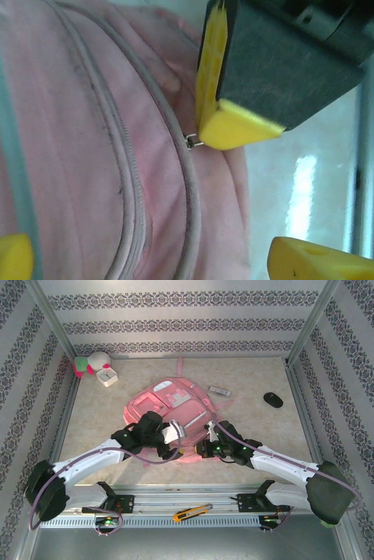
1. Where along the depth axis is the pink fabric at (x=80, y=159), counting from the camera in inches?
5.7 in
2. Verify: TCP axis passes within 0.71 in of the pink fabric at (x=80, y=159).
nope
